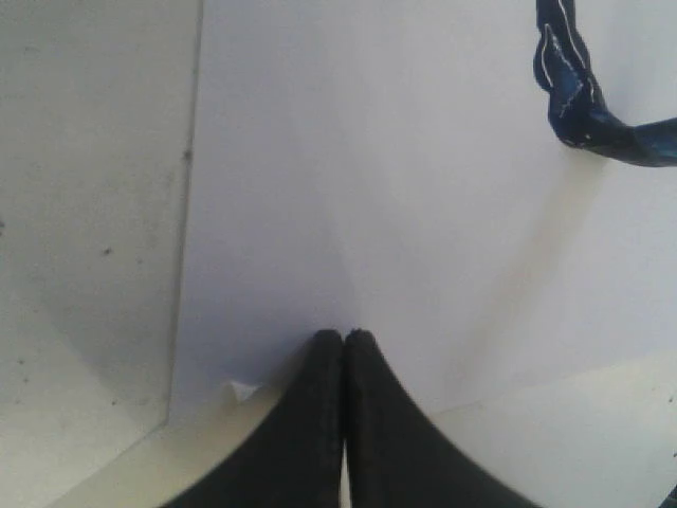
**Depth reading at the blue triangle seen at x=575, y=101 (centimeters)? Roughly is fine. Write numbers in words.**
fifteen centimetres

**How far does the camera sit from the paper seen at x=371, y=158 (centimeters)? Roughly is fine. Write numbers in words.**
twelve centimetres

**In terms of depth, which comes first from the camera: the point at x=598, y=392 or the point at x=343, y=159?**
the point at x=343, y=159

